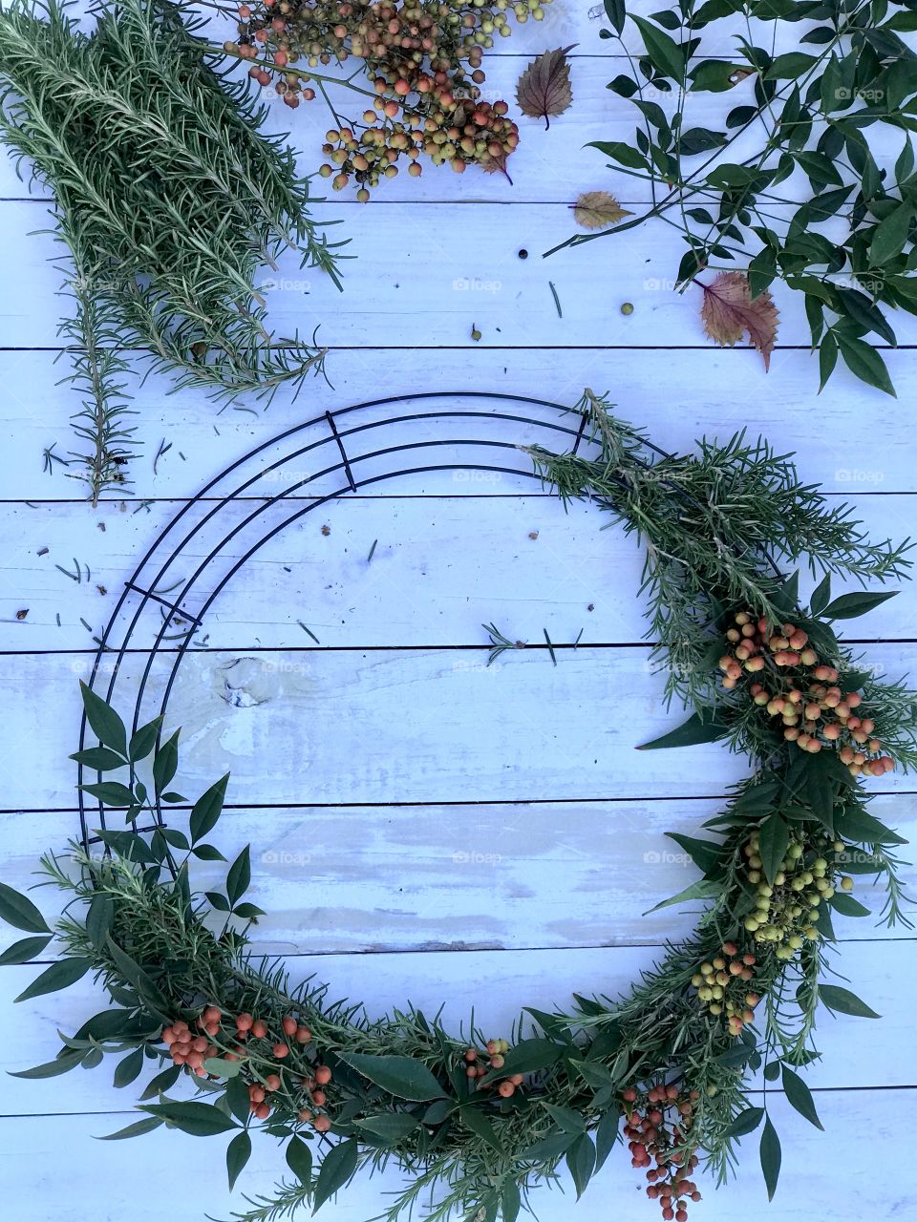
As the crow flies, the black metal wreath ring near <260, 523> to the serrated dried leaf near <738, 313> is 0.25 m.
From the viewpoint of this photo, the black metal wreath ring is 0.55 m away.
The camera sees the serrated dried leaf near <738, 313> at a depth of 0.54 m.
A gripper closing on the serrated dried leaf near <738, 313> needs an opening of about 0.03 m.
